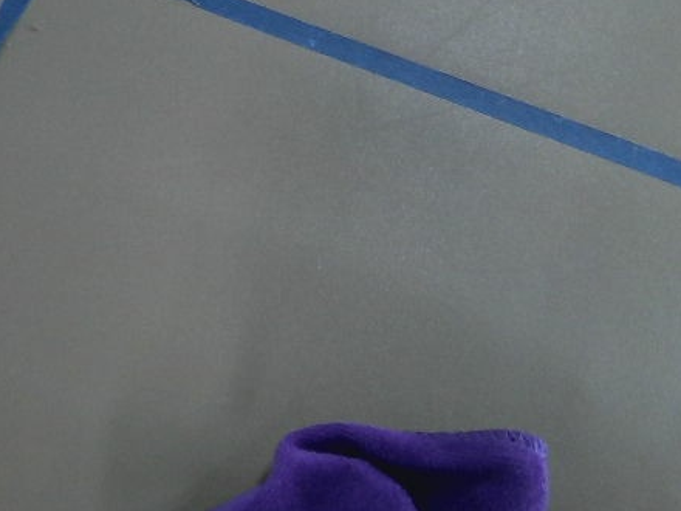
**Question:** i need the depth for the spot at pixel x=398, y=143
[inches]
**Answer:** 10.4 in

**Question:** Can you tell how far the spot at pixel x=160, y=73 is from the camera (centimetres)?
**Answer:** 26.6 cm

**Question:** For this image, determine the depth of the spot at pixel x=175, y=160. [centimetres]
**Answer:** 25.8 cm

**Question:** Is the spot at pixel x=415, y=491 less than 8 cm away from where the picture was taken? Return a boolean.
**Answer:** false

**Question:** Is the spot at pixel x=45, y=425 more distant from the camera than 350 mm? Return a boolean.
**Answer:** false

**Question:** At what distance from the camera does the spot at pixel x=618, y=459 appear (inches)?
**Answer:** 9.4 in

